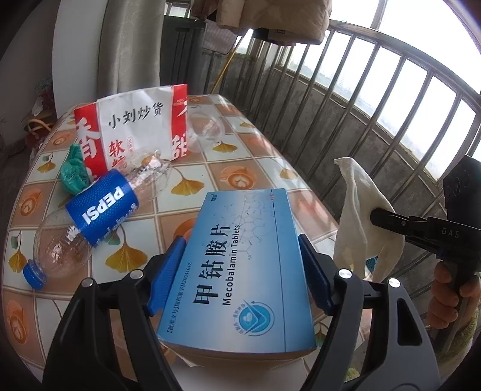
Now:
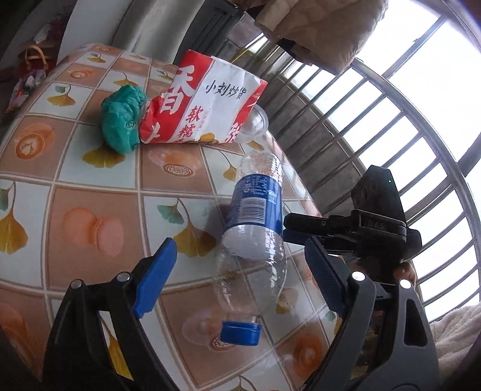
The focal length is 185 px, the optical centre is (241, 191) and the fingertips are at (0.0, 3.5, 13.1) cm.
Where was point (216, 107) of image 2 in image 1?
[136, 133]
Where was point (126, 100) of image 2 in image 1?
[75, 156]
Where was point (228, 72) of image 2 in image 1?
[123, 101]
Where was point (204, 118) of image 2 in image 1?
[130, 147]
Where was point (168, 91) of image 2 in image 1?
[80, 142]
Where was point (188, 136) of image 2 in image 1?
[125, 166]
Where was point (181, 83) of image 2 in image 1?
[84, 133]
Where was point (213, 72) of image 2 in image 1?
[105, 111]
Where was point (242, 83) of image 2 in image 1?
[150, 100]
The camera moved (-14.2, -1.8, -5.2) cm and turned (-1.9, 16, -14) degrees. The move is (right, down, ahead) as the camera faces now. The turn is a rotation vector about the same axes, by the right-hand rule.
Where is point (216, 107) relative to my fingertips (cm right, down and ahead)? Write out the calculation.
Match in image 1: (136, 133)
Lens distortion: too large to triangulate
Estimated depth ≈ 22.2 cm
Right of the camera ≈ -3.3 cm
Down from the camera ≈ -10.9 cm
From the fingertips = (right, down, depth) - fingertips = (-3.3, -10.9, 22.2) - (0.0, 3.5, 13.1) = (-3.3, -14.4, 9.1) cm
Is that point where the fingertips would close? no
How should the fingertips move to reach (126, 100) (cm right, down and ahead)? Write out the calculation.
Match in image 1: (75, 156)
Lens distortion: too large to triangulate
Estimated depth ≈ 16.7 cm
Right of the camera ≈ -13.6 cm
Down from the camera ≈ -10.7 cm
From the fingertips = (right, down, depth) - fingertips = (-13.6, -10.7, 16.7) - (0.0, 3.5, 13.1) = (-13.6, -14.2, 3.6) cm
Is that point where the fingertips would close? no
